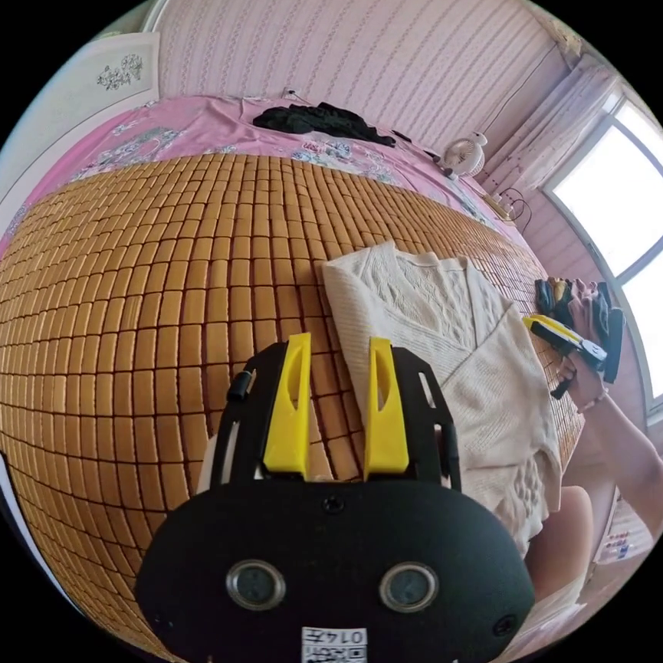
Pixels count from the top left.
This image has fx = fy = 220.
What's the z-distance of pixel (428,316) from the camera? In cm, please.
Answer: Somewhere near 28.3 centimeters.
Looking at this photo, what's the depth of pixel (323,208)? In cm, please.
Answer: I'd estimate 34.3 centimeters.
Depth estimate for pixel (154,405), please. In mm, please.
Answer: It's about 147 millimeters away.
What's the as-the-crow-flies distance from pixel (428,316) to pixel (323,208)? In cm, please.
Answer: Somewhere around 25.3 centimeters.
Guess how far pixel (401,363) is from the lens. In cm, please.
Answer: Depth: 9.8 centimeters.
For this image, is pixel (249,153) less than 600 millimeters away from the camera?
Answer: Yes.
